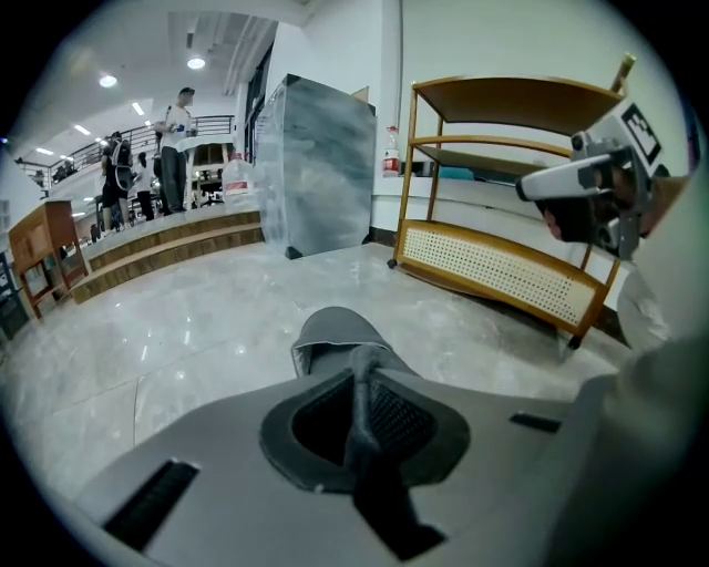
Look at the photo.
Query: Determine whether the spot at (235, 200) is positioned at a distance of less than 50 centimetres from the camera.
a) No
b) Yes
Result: a
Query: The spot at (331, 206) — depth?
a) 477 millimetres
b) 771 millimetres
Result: b
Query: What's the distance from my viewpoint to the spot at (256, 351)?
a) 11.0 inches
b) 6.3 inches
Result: a
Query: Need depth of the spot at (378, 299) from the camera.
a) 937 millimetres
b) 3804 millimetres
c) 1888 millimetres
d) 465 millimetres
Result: d
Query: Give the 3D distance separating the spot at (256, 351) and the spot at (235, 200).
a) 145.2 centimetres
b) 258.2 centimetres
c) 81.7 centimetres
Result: a
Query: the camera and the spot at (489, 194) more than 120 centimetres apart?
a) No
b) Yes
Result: a
